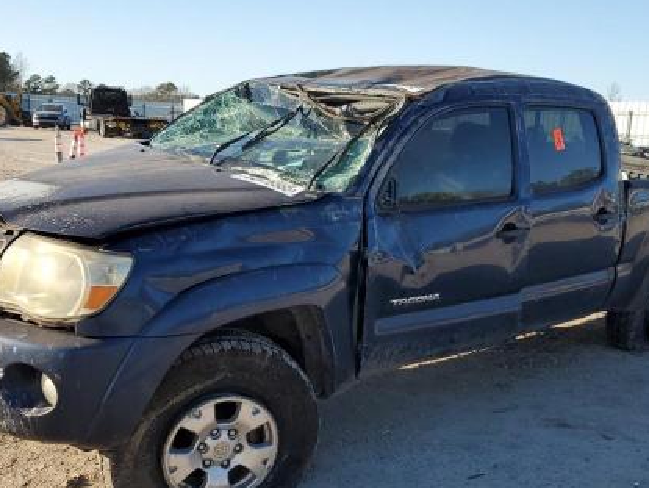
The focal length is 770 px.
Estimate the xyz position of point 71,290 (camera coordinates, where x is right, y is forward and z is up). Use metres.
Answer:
(-0.93, 2.80, -0.17)

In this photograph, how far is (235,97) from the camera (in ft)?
15.1

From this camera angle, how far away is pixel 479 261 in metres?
3.96

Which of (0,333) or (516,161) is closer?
(0,333)

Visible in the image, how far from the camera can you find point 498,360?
539 cm

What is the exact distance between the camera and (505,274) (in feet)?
13.6

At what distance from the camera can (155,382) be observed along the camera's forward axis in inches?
111

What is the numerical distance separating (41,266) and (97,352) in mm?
440

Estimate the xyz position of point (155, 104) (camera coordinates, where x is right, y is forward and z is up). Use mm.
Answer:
(-13935, 64137, 11499)

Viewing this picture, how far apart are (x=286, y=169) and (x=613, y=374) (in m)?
2.90

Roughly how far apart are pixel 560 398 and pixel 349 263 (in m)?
2.10

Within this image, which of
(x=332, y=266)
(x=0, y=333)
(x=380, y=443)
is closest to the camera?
(x=0, y=333)

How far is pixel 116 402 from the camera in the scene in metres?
2.75

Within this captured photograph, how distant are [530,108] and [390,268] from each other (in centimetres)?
149

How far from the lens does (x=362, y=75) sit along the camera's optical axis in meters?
4.44

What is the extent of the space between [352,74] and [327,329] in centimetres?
182

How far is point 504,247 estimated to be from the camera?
4090 mm

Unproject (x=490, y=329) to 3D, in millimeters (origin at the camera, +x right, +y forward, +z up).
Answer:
(889, 4113, -458)

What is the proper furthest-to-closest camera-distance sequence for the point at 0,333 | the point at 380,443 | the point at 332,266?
the point at 380,443 > the point at 332,266 > the point at 0,333

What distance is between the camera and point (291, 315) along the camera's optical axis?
3.30 meters

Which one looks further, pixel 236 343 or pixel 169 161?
pixel 169 161

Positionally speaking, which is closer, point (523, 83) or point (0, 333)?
point (0, 333)

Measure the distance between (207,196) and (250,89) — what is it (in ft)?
4.79
